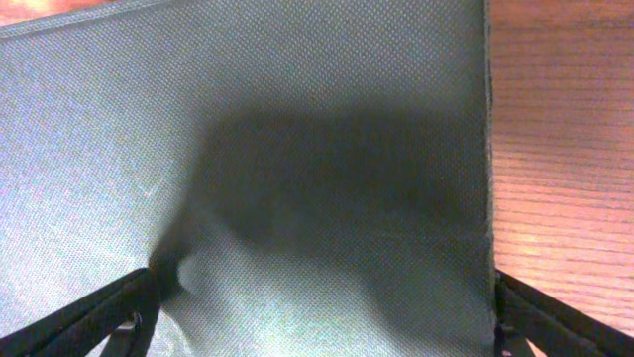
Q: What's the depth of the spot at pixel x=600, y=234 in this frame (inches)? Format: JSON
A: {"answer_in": 5.8}
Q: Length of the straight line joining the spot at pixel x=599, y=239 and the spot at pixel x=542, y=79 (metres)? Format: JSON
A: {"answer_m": 0.078}
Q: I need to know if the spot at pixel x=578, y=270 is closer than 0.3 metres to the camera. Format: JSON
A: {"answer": true}
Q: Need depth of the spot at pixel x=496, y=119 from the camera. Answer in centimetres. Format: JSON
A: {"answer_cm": 14.4}
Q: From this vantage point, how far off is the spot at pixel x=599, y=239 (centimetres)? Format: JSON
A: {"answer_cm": 14.7}
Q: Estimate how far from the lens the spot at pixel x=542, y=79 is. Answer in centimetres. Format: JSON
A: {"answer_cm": 13.9}
